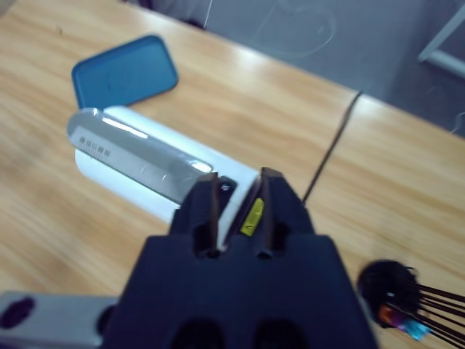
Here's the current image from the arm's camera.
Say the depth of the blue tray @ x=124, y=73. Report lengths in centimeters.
Approximately 51.8 cm
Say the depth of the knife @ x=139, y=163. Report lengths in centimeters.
Approximately 22.2 cm
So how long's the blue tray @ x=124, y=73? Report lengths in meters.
Approximately 0.242 m
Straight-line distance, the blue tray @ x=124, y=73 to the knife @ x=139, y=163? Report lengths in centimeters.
Approximately 42.4 cm
